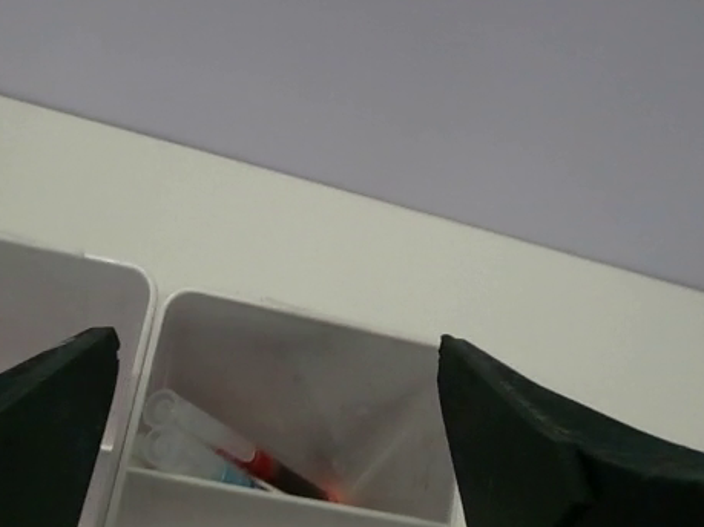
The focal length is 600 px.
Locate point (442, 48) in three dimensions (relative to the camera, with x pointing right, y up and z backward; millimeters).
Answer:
(49, 119, -343)

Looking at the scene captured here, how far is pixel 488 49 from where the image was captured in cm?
34.3

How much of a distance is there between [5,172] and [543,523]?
0.355 metres

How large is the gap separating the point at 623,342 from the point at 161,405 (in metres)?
0.343

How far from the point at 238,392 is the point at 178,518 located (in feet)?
0.143

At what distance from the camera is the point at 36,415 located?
0.334 ft

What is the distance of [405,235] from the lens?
41.3cm

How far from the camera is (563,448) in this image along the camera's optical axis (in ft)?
0.269

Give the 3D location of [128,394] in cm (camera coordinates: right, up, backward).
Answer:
(-6.1, -3.6, -15.9)

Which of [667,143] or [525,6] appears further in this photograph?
[667,143]

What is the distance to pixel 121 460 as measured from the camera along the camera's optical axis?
153mm

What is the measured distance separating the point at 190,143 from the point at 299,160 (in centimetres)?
7.4

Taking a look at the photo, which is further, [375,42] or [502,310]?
[502,310]

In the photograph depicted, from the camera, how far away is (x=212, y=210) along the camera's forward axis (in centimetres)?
37.3

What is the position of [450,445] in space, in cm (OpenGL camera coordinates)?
(2.2, -4.2, -13.9)

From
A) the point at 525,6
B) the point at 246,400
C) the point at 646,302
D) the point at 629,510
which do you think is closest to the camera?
the point at 629,510

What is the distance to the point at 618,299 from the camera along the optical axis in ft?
1.446

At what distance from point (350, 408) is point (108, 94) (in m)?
0.280

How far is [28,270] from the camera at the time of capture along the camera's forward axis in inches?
6.48

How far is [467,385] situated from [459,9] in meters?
0.257

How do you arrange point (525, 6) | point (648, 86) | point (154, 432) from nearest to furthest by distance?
point (154, 432)
point (525, 6)
point (648, 86)

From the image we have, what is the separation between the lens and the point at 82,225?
13.14 inches
